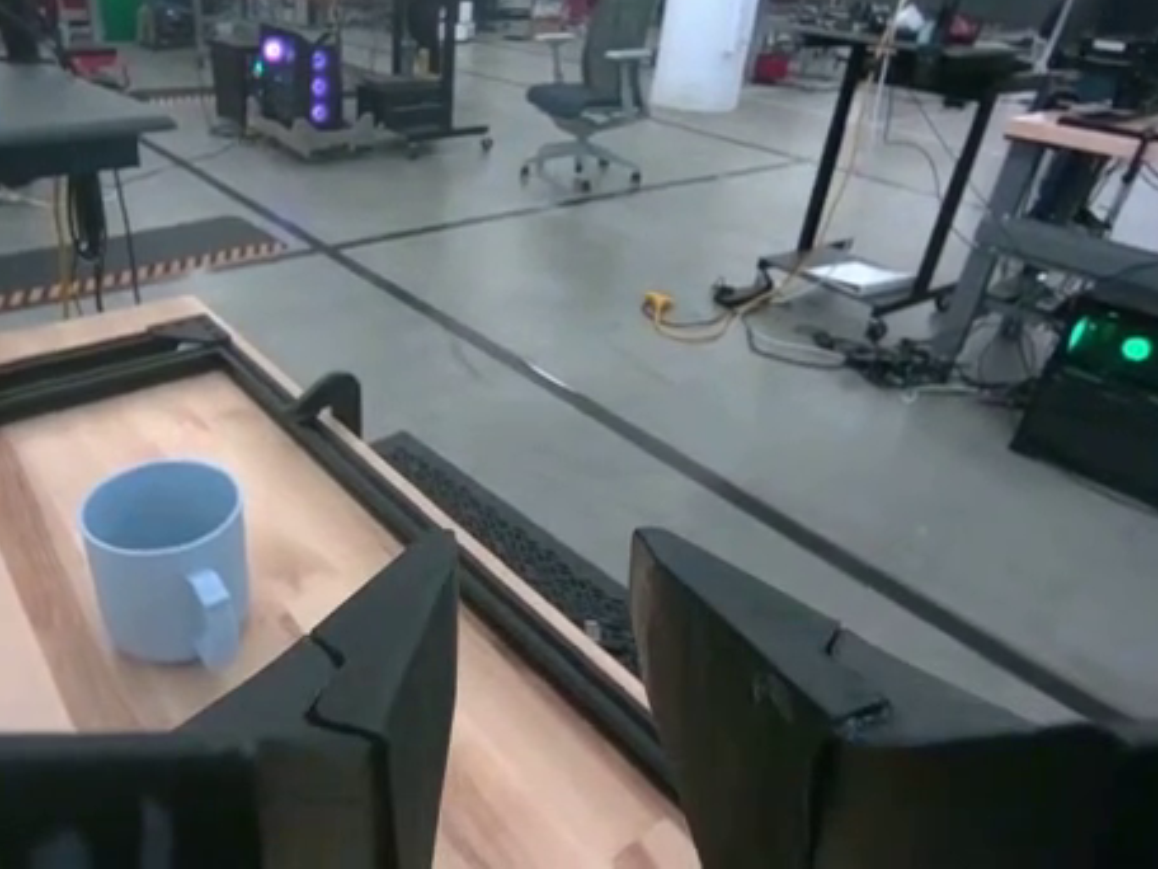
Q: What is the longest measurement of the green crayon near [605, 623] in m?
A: not in this picture
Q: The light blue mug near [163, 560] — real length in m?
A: approx. 0.114 m
